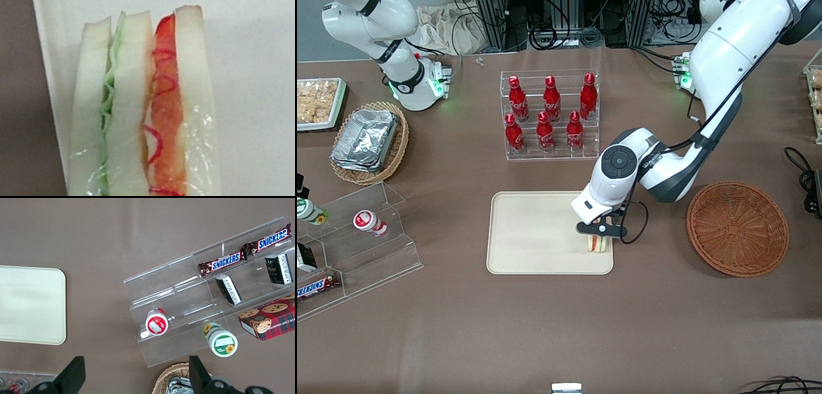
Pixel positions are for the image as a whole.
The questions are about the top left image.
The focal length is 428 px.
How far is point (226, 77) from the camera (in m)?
0.234
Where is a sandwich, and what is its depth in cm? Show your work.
Location: (142, 174)
Edges: (69, 193), (219, 186)
Size in the image = √((219 - 69)² + (193 - 186)²) = 150 px
Physical size ≈ 4.4 cm
Depth = focal length × physical size / size in the image = 428 × 4.4 / 150 = 12.6 cm
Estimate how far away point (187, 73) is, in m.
0.128
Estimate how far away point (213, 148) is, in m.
0.121
